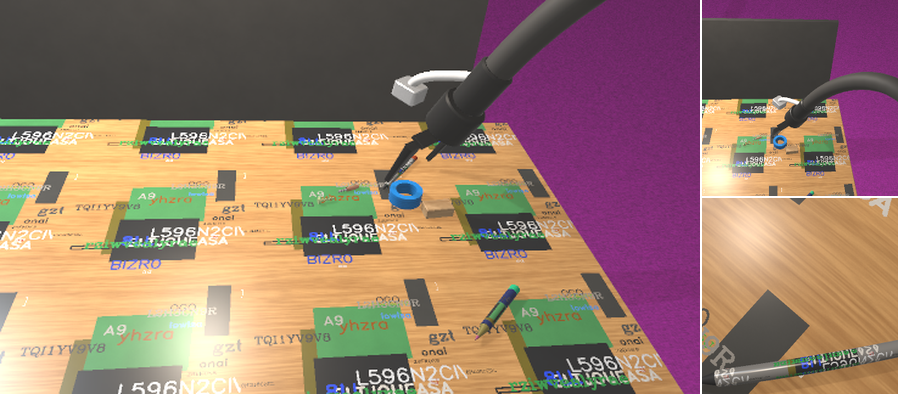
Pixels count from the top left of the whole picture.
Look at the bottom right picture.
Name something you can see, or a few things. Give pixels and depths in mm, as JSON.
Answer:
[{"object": "pen", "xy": [813, 363], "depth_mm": 123}]

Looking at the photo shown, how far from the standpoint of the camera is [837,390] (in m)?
0.128

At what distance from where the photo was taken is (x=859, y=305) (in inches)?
5.41

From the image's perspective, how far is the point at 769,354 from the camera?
0.432 feet

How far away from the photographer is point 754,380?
12.2 cm

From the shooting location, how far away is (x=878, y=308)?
137 mm

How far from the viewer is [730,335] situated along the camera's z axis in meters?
0.133

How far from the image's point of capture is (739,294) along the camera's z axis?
13.8 centimetres

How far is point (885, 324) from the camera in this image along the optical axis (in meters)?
0.135
